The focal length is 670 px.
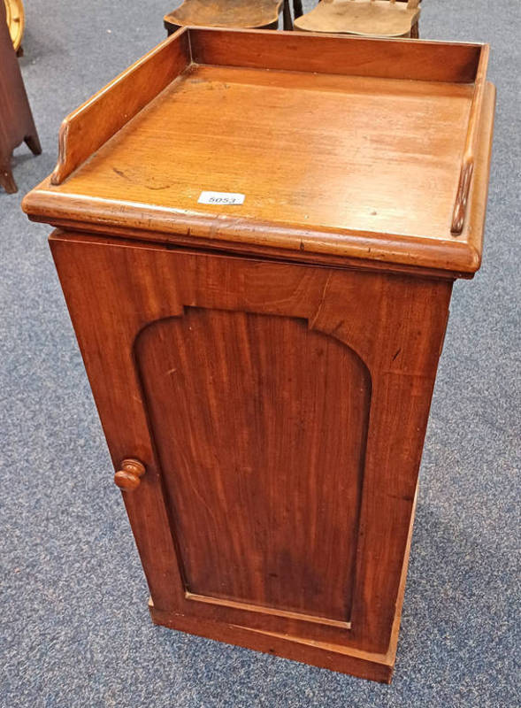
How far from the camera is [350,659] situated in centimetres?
111

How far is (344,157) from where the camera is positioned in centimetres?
80

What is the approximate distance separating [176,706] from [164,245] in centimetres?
82

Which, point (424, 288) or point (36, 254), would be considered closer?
point (424, 288)

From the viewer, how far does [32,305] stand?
77.4 inches

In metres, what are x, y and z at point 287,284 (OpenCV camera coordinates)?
(0.03, -0.07, 0.68)

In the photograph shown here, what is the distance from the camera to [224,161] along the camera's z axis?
797 mm

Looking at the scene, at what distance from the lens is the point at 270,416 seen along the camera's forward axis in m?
0.83

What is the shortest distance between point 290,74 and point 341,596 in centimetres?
81

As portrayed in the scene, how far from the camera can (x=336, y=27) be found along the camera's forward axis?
224 centimetres

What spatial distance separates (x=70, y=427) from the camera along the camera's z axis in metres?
1.60

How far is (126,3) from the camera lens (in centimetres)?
412

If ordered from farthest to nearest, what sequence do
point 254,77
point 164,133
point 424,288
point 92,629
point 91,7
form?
point 91,7, point 92,629, point 254,77, point 164,133, point 424,288

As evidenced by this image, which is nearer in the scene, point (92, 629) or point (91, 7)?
point (92, 629)

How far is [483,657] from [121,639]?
0.64 meters

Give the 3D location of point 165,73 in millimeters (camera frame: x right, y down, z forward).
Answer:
(-140, -414, 988)

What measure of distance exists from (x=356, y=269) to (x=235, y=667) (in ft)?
2.67

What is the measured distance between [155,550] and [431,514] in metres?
0.62

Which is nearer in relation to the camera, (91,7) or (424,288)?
(424,288)

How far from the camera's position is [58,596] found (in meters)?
1.27

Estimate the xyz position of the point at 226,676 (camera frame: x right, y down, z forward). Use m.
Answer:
(-0.06, 0.55, 1.15)

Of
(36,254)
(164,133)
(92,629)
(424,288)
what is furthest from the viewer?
(36,254)

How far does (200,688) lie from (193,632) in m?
0.10
